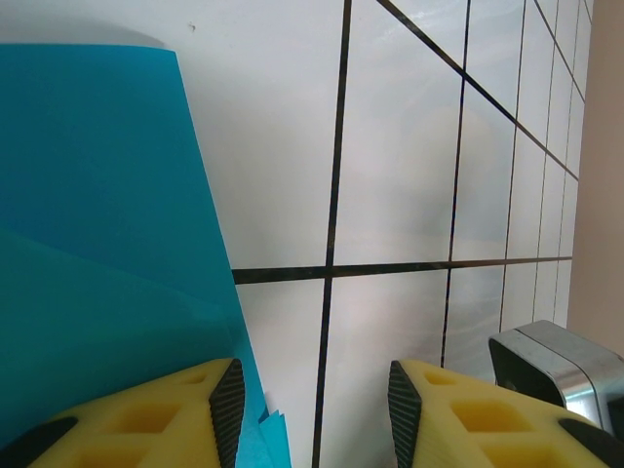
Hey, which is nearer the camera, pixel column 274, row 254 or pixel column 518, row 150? pixel column 274, row 254
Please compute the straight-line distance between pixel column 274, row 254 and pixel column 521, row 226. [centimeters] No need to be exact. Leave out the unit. 26
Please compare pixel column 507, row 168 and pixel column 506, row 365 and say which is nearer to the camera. pixel column 506, row 365
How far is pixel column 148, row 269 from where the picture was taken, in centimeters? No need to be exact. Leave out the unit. 8
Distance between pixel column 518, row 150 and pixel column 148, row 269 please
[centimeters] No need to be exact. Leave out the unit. 28
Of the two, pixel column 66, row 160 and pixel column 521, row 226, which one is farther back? pixel column 521, row 226
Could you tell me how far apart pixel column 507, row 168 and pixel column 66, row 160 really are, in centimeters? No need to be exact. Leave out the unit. 27
